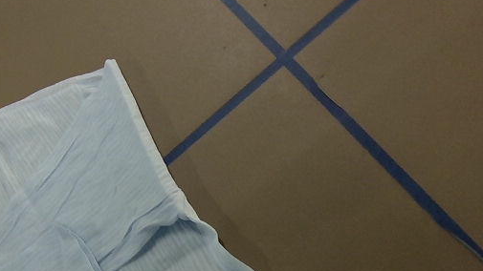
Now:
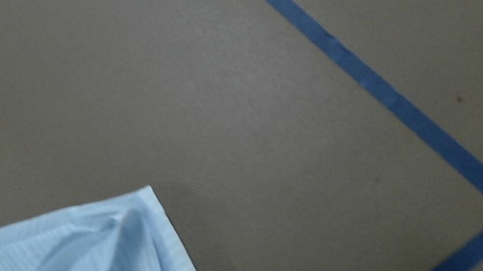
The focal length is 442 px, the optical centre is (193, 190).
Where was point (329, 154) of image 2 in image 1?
[206, 35]
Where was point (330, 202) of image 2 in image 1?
[204, 59]
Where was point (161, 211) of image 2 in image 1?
[122, 72]
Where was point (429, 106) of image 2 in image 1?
[254, 7]
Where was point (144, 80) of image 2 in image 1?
[117, 5]
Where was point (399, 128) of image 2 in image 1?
[239, 19]
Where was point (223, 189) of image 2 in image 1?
[154, 58]
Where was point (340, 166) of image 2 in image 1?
[210, 41]
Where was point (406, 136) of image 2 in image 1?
[242, 23]
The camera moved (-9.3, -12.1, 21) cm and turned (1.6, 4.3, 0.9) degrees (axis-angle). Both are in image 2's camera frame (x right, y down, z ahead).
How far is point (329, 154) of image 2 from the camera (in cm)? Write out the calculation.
Match in image 1: (206, 35)
Lens distortion: small
Corrected for the turn = (206, 35) rotated by (-1.6, -4.3, -0.9) degrees = (171, 49)
Shift in x = 171 - 329 = -158 px
Pixels from centre = 171 - 193 = -22 px
Depth = (focal length · move right - pixels from centre · move ahead) / shift = (442 · (-9.3) - (-22) · 21) / (-158) = (-4110.6 - (-462)) / (-158) = -3648.6 / (-158) = 23.1 cm
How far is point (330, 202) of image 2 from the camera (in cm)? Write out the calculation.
Match in image 1: (204, 59)
Lens distortion: small
Corrected for the turn = (204, 59) rotated by (-1.6, -4.3, -0.9) degrees = (169, 72)
Shift in x = 169 - 330 = -161 px
Pixels from centre = 169 - 193 = -24 px
Depth = (focal length · move right - pixels from centre · move ahead) / shift = (442 · (-9.3) - (-24) · 21) / (-161) = (-4110.6 - (-504)) / (-161) = -3606.6 / (-161) = 22.4 cm
